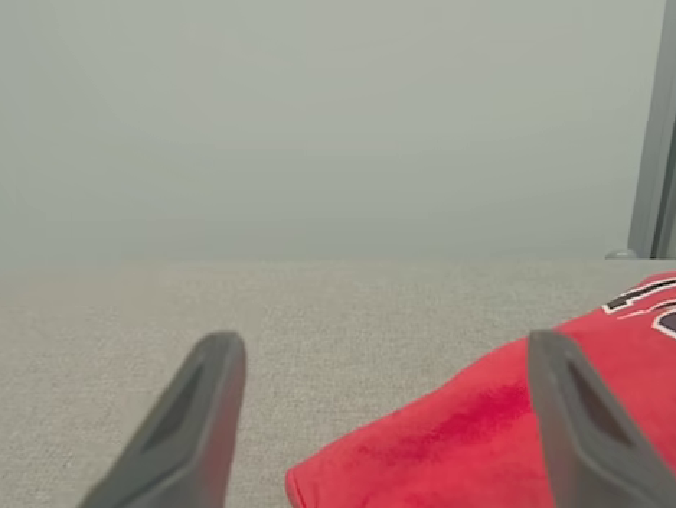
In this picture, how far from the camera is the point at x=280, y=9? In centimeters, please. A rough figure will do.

70 cm.

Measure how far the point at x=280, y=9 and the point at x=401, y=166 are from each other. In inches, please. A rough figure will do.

8 in.

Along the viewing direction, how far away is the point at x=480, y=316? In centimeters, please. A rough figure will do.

39 cm.

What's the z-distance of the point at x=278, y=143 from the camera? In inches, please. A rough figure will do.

30 in.

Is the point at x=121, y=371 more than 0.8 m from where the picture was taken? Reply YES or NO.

NO.

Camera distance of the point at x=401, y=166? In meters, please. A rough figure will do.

0.77 m.

